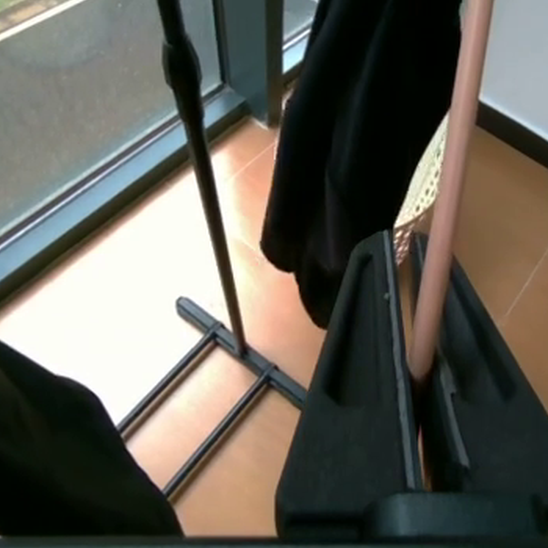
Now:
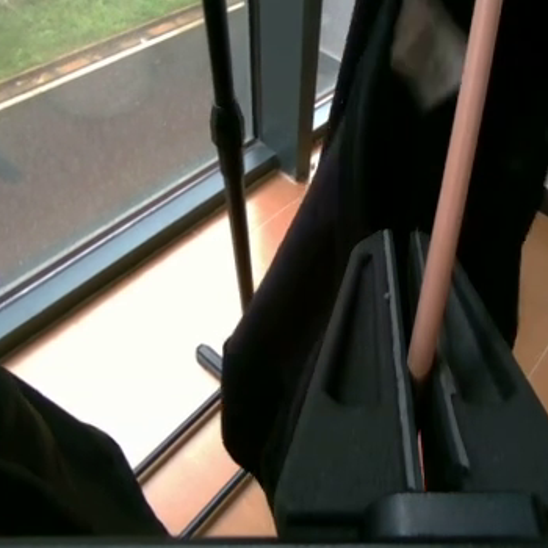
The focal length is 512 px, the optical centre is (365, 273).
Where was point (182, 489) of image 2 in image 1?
[171, 437]
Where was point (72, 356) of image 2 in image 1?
[51, 314]
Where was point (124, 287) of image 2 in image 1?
[98, 243]
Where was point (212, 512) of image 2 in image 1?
[201, 458]
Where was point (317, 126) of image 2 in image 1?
[286, 69]
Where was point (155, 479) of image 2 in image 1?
[143, 430]
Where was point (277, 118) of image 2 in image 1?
[245, 62]
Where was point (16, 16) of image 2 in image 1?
out of view
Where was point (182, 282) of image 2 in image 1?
[157, 236]
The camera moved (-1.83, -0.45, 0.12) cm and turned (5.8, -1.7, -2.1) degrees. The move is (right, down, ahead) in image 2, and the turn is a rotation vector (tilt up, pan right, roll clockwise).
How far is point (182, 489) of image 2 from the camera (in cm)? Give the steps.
Same point in image 1: (171, 437)
Lens distortion: small
Without the rotation = (171, 437) rotated by (-5.8, 1.7, 2.1) degrees = (174, 487)
Shift in x = 174 - 182 = -8 px, too small to triangulate
Depth ≈ 103.8 cm
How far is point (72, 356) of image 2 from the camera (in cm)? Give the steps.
Same point in image 1: (51, 314)
Lens distortion: small
Without the rotation = (51, 314) rotated by (-5.8, 1.7, 2.1) degrees = (66, 354)
Shift in x = 66 - 72 = -6 px, too small to triangulate
Depth ≈ 116.0 cm
